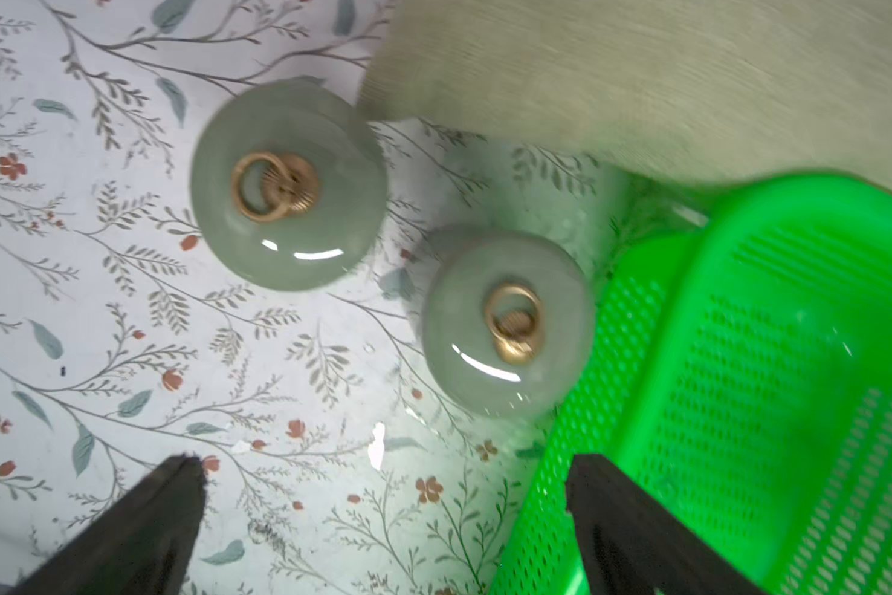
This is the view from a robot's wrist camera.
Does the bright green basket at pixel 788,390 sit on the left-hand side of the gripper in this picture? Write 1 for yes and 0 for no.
0
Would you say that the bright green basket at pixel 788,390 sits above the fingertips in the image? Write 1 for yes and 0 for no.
1
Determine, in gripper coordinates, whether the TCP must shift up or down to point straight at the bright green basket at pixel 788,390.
down
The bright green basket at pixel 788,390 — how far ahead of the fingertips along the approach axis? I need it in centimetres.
15.1 cm
